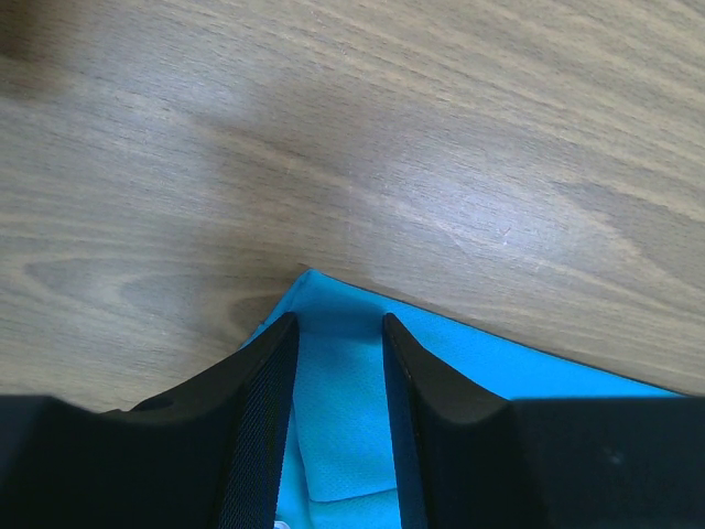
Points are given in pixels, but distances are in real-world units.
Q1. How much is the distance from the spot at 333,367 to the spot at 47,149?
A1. Roughly 11.4 centimeters.

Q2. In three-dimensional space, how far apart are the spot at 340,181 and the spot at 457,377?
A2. Roughly 8.1 centimeters.

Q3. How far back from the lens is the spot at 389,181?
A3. Roughly 14.9 centimeters.

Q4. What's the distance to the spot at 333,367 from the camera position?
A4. Roughly 15.9 centimeters.

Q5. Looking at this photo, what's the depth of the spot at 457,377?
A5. Roughly 8.9 centimeters.

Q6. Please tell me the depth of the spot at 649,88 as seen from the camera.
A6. Roughly 16.0 centimeters.

